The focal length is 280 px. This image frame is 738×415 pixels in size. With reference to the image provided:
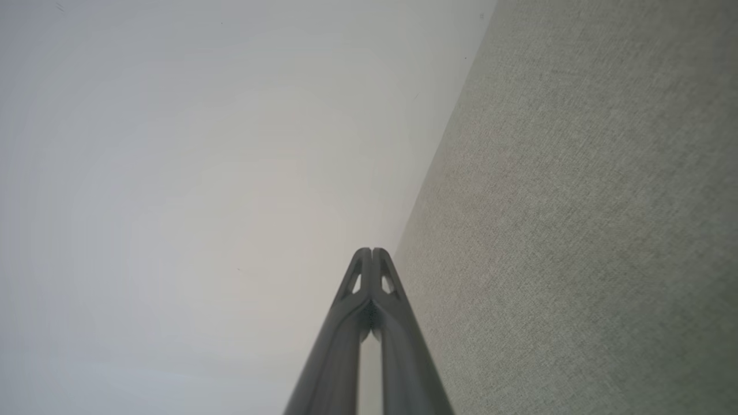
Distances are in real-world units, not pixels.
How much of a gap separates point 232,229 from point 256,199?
0.09 meters

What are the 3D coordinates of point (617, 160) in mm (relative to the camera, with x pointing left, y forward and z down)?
(-125, 139, -24)

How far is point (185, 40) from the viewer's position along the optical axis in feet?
1.49

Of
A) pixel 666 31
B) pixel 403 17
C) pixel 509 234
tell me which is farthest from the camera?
pixel 403 17

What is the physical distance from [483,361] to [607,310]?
103mm

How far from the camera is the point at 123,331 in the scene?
0.69 metres

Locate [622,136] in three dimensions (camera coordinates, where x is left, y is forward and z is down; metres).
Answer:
(-0.128, 0.138, -0.036)

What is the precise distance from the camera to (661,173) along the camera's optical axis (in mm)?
119

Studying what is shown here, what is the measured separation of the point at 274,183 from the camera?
0.55 meters

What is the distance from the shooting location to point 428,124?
555mm

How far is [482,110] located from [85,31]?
612 millimetres

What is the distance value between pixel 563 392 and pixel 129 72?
2.239ft

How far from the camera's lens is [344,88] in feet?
1.71

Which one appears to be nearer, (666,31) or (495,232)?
(666,31)

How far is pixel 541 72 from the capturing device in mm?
205

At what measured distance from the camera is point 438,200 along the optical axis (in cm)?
33.7

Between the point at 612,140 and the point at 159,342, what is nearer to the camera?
the point at 612,140

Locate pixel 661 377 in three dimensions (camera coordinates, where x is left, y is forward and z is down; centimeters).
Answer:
(-11.9, 10.8, 6.8)

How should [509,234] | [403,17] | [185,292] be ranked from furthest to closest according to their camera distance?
[185,292] > [403,17] > [509,234]

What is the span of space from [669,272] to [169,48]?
63.7 cm

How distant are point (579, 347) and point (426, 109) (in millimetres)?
477

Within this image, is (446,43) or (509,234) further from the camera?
(446,43)

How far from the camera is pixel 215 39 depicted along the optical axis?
462 millimetres
